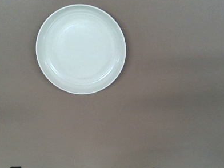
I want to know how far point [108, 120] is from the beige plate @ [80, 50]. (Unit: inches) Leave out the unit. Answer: 8
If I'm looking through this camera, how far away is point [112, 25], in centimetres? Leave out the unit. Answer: 48
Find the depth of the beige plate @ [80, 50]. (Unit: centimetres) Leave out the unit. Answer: 51
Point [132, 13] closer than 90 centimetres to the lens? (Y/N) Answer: Y
